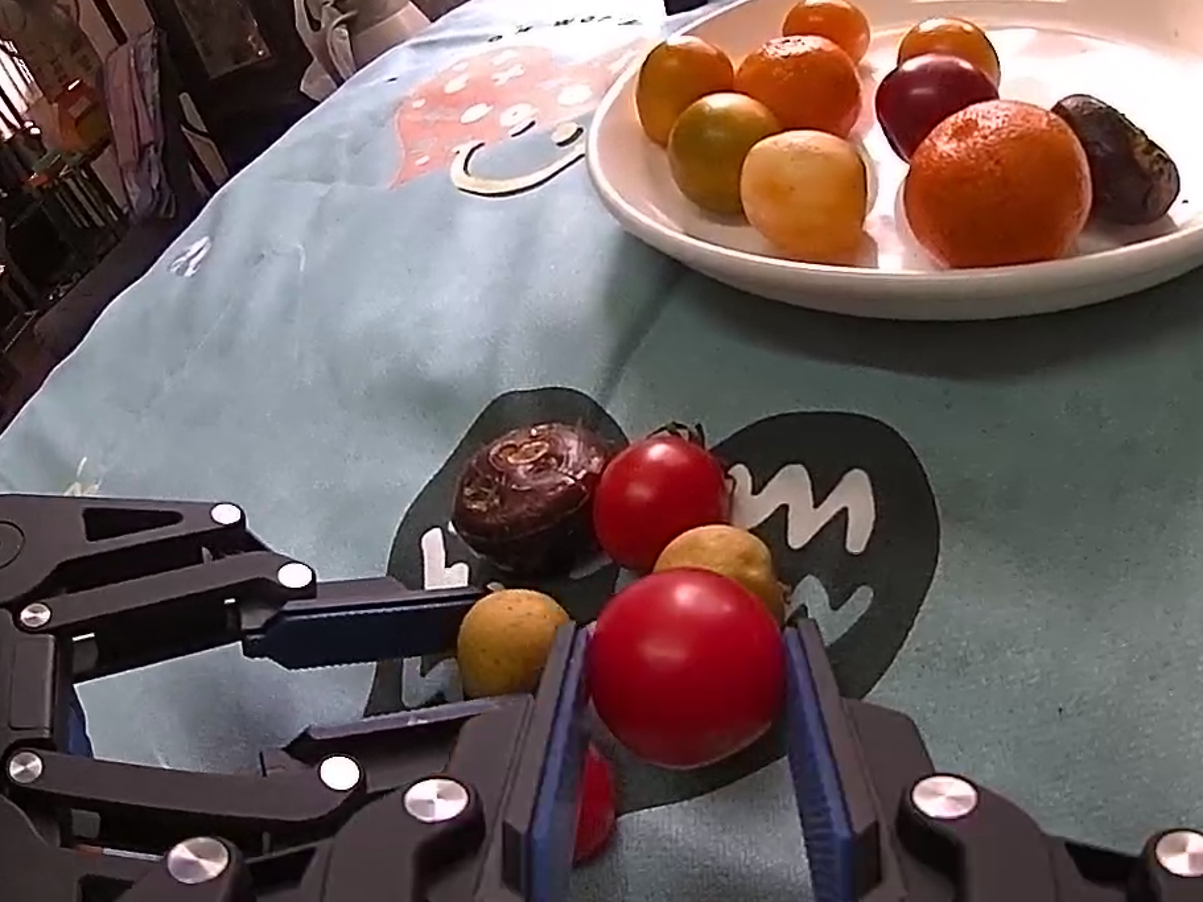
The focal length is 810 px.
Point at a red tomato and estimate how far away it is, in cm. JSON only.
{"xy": [684, 686], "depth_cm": 10.8}
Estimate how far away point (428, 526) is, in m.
0.22
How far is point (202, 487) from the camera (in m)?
0.27
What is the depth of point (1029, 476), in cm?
17.0
